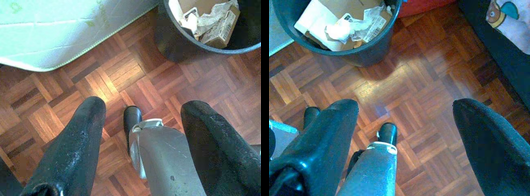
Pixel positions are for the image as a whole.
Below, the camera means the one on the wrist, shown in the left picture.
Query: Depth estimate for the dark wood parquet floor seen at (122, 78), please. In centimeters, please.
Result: The dark wood parquet floor seen at (122, 78) sits about 63.6 cm away.
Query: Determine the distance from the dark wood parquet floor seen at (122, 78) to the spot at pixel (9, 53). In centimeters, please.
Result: I get 35.7 cm.
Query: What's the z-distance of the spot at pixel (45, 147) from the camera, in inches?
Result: About 24.9 in from the camera.
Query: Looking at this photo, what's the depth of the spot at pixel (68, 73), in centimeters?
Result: Roughly 63.2 cm from the viewpoint.
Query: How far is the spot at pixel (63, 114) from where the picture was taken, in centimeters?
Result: I'd estimate 63.5 cm.
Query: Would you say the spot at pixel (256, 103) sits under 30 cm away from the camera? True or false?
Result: false
